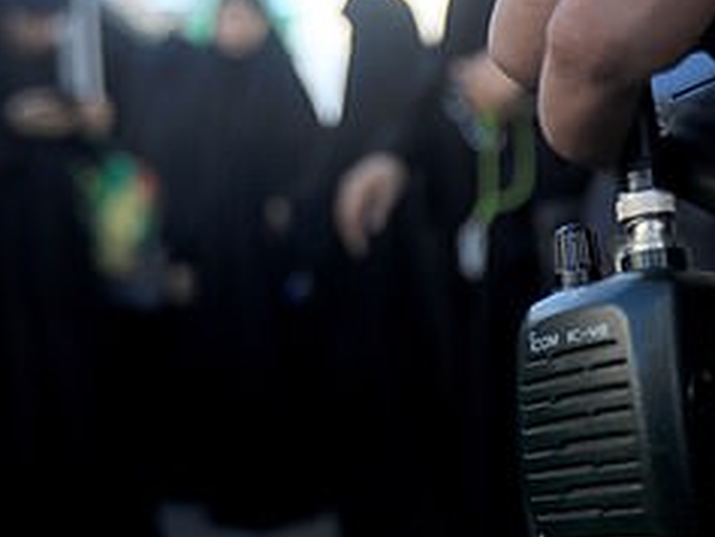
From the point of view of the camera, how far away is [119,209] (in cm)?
551

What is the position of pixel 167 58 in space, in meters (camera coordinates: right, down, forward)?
(-0.83, -0.93, 5.89)

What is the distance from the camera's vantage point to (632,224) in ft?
2.40

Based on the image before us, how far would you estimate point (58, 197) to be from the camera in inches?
158

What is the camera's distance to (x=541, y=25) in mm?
723

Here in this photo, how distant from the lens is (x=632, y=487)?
0.66 meters

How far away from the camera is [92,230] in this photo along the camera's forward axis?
13.8ft

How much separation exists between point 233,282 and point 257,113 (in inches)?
26.6

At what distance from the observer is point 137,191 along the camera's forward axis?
566cm

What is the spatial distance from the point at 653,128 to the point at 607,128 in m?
0.03

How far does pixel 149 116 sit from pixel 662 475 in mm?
5295

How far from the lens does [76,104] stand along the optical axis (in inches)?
160

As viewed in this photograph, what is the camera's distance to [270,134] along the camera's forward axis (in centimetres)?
515

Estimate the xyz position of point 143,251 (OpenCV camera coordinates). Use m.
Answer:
(-0.89, -0.06, 5.52)

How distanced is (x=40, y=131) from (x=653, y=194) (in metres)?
3.44

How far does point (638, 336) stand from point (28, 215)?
3491mm

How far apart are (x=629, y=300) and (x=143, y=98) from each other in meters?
5.47

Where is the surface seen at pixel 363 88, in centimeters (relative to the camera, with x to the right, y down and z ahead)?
(2, -50, 366)
